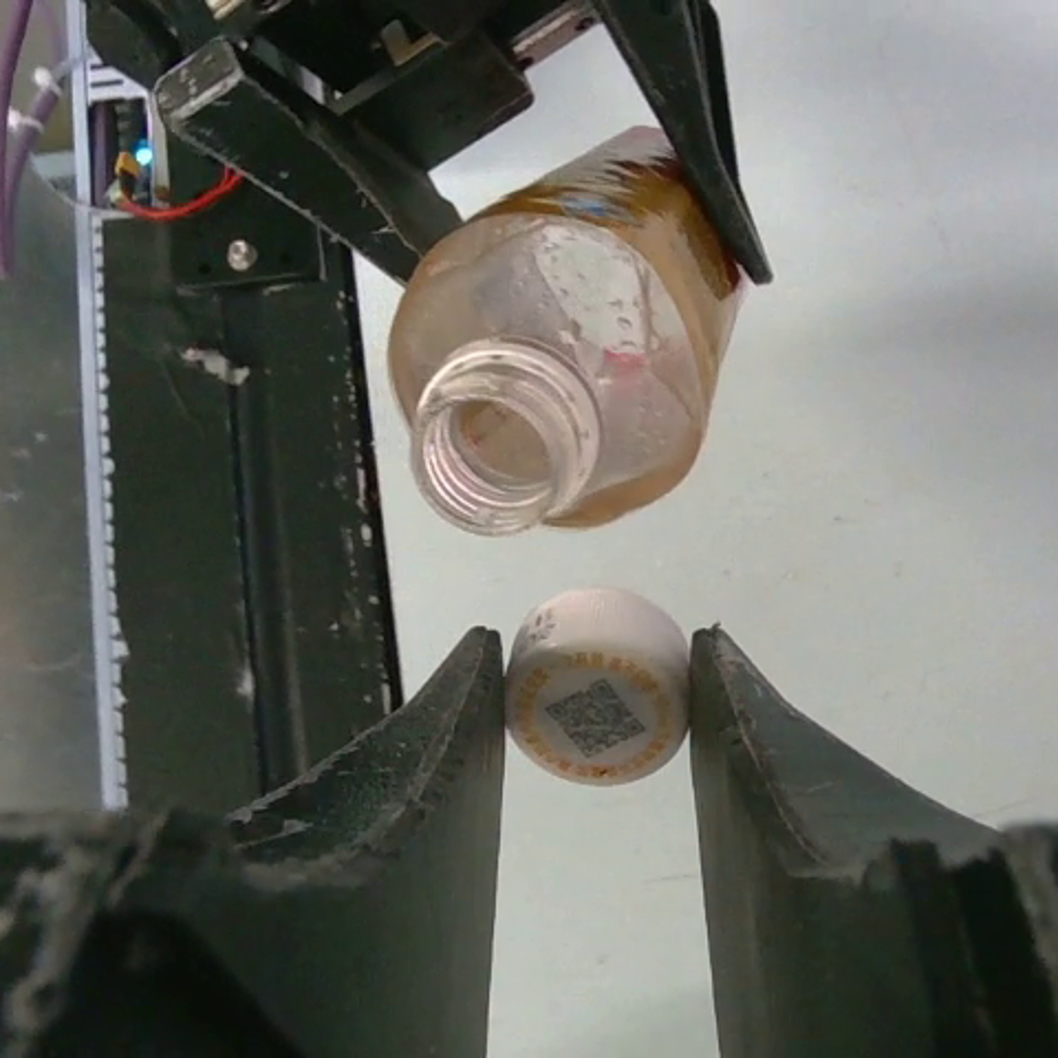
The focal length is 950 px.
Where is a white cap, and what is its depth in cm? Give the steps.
Location: (598, 649)
Edges: (594, 783), (600, 589)
Size in the image = sqrt((600 - 594)**2 + (783 - 589)**2) = 194 px
Real size ~ 3.0 cm
Distance from the camera = focal length * real size / size in the image = 950 * 3.0 / 194 = 14.7 cm
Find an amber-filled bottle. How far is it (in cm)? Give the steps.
Location: (565, 314)
Edges: (487, 211), (647, 502)
Size in the image = sqrt((647 - 487)**2 + (502 - 211)**2) = 332 px
Real size ~ 6.3 cm
Distance from the camera = focal length * real size / size in the image = 950 * 6.3 / 332 = 18.0 cm
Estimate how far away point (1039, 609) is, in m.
0.462
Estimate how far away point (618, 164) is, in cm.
22.0
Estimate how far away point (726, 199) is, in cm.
23.5
